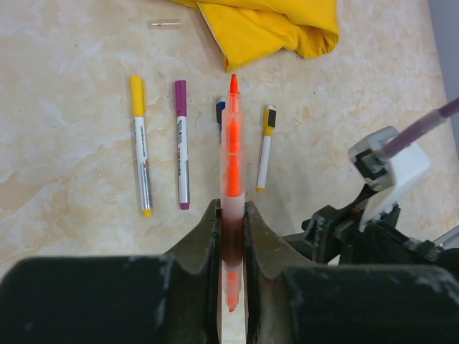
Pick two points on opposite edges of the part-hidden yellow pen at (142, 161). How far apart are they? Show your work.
Physical size: about 14.1 cm
Opposite edges: (136, 75), (147, 216)
Size in pixels = sqrt((147 - 136)^2 + (216 - 75)^2) = 141 px
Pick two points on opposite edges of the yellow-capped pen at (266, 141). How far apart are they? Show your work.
Physical size: about 11.2 cm
Opposite edges: (261, 192), (271, 105)
Size in pixels = sqrt((271 - 261)^2 + (192 - 105)^2) = 88 px
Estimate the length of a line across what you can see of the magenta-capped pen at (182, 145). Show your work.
Physical size: about 13.8 cm
Opposite edges: (180, 80), (184, 209)
Size in pixels = sqrt((184 - 180)^2 + (209 - 80)^2) = 129 px
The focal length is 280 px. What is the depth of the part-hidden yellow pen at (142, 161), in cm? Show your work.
Distance from the camera = focal length * physical size / size in pixels = 280 * 14.1 / 141 = 28.0 cm
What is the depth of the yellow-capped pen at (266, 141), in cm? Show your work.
Distance from the camera = focal length * physical size / size in pixels = 280 * 11.2 / 88 = 35.6 cm
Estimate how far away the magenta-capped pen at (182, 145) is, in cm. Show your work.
Distance from the camera = focal length * physical size / size in pixels = 280 * 13.8 / 129 = 30.0 cm
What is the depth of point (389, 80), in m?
0.508
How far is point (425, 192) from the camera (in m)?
0.538
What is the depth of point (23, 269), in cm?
3.5
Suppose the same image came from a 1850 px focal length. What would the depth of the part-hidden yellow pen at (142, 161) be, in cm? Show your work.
Distance from the camera = focal length * physical size / size in pixels = 1850 * 14.1 / 141 = 185.0 cm
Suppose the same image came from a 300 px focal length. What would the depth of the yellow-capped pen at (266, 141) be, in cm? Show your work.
Distance from the camera = focal length * physical size / size in pixels = 300 * 11.2 / 88 = 38.2 cm
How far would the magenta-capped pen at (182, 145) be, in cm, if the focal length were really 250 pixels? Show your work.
Distance from the camera = focal length * physical size / size in pixels = 250 * 13.8 / 129 = 26.7 cm
